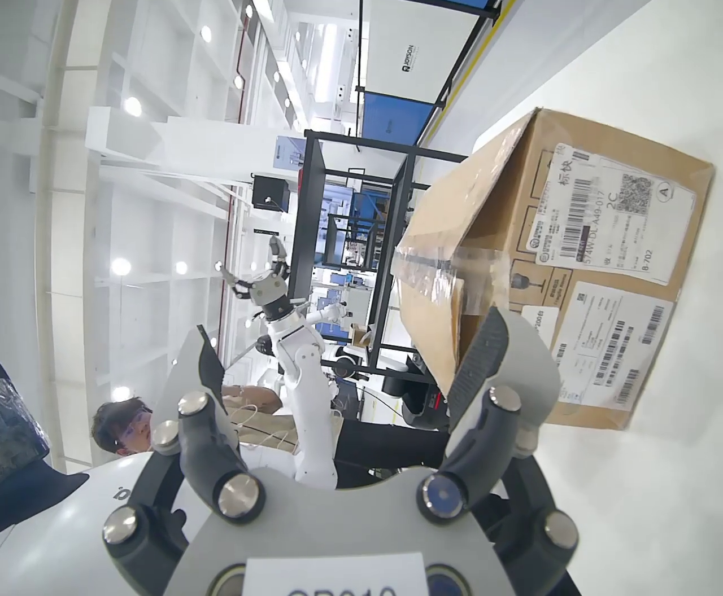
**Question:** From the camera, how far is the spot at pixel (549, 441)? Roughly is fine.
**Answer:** Around 33 cm.

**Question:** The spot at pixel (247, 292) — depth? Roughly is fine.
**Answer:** I'd say 52 cm.

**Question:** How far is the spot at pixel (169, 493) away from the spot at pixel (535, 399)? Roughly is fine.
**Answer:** They're about 10 cm apart.

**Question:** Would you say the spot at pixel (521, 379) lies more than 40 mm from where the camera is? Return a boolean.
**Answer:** true

